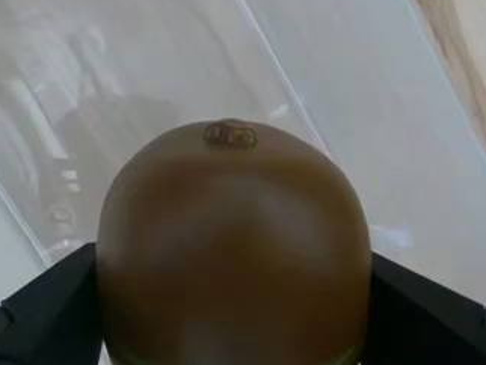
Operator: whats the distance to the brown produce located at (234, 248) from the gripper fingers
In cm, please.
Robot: Distance is 3 cm.
